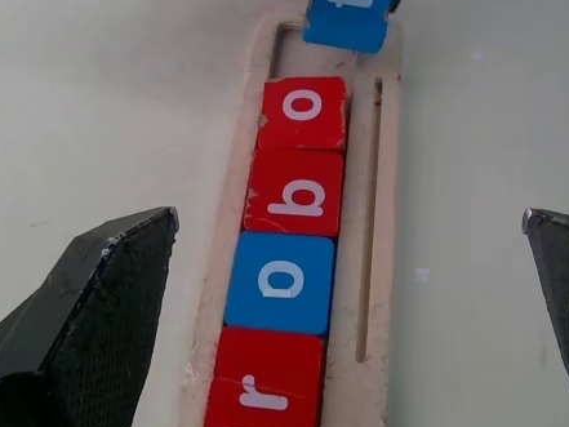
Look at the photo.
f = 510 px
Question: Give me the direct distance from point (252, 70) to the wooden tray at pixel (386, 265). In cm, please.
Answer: 9.6

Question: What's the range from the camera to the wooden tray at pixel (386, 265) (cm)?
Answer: 16.1

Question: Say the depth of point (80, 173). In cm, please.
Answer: 19.1

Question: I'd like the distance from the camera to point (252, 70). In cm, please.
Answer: 20.2

